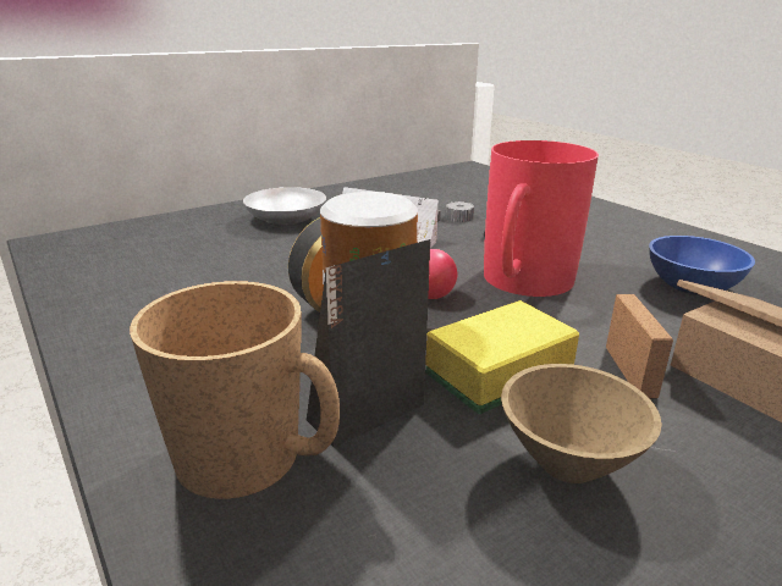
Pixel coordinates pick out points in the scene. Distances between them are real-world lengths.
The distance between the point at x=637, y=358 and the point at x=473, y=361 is 120mm.
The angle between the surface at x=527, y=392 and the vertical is 28 degrees.
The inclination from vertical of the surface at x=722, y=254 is 20 degrees.
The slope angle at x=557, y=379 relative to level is 66 degrees.
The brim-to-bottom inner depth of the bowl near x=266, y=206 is 24mm.
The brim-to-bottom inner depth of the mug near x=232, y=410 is 87mm.
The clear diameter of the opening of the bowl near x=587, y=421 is 78mm.
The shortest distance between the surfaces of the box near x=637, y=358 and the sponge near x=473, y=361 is 36mm.
